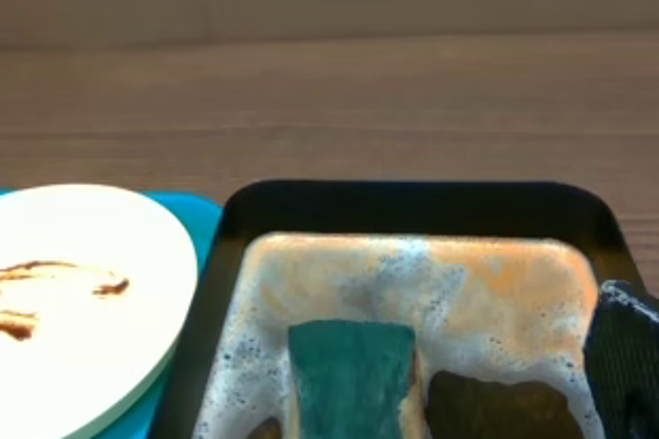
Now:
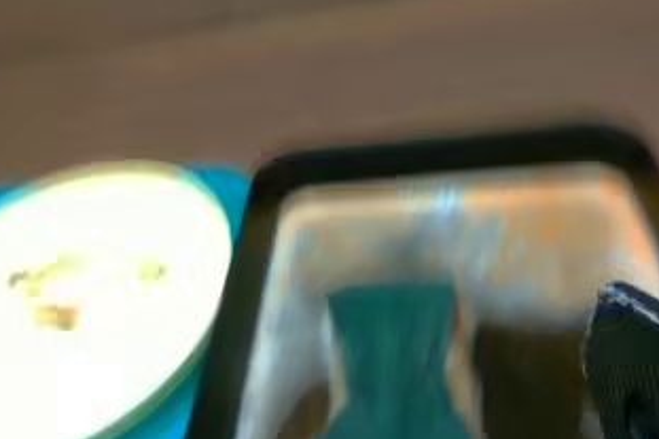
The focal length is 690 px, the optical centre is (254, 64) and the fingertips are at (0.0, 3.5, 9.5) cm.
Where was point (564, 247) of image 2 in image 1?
[521, 301]
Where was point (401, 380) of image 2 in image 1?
[356, 419]
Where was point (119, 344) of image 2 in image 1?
[77, 357]
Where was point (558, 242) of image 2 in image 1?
[516, 297]
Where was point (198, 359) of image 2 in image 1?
[154, 381]
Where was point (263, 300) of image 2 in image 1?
[225, 328]
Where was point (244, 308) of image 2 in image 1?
[206, 334]
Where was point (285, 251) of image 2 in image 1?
[250, 279]
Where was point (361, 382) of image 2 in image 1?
[316, 418]
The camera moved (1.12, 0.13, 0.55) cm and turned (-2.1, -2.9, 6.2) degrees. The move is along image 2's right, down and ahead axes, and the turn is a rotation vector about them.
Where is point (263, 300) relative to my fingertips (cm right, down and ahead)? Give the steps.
Same point in image 1: (225, 328)
Lens distortion: small
Without the rotation = (225, 328) rotated by (2.1, 2.9, -6.2) degrees = (287, 299)
Disparity in x = 287 - 263 = 24 px
Pixels from centre = 287 - 254 = 33 px
Depth = (focal length · move right - pixels from centre · move ahead) / disparity = (690 · 1.12 - 33 · 0.55) / 24 = (772.8 - 18.15) / 24 = 754.65 / 24 = 31.4 cm
Right of the camera = (x - centre x) · depth / focal length = (263 - 254) · 31.4 / 690 = 0.4 cm
Down from the camera = (y - centre y) · depth / focal length = (300 - 64) · 31.4 / 690 = 10.7 cm
From the fingertips = (right, down, depth) - fingertips = (0.4, 10.7, 31.4) - (0.0, 3.5, 9.5) = (0.4, 7.2, 21.9) cm
Is that point where the fingertips would close? no
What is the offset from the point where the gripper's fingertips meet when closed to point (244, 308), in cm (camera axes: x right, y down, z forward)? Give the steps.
Same point in image 1: (206, 334)
Lens distortion: small
Without the rotation = (206, 334) rotated by (2.1, 2.9, -6.2) degrees = (269, 307)
Disparity in x = 269 - 244 = 25 px
Pixels from centre = 269 - 254 = 15 px
Depth = (focal length · move right - pixels from centre · move ahead) / disparity = (690 · 1.12 - 15 · 0.55) / 25 = (772.8 - 8.25) / 25 = 764.55 / 25 = 30.6 cm
Right of the camera = (x - centre x) · depth / focal length = (244 - 254) · 30.6 / 690 = -0.4 cm
Down from the camera = (y - centre y) · depth / focal length = (308 - 64) · 30.6 / 690 = 10.8 cm
From the fingertips = (right, down, depth) - fingertips = (-0.4, 10.8, 30.6) - (0.0, 3.5, 9.5) = (-0.4, 7.3, 21.1) cm
Is that point where the fingertips would close? no
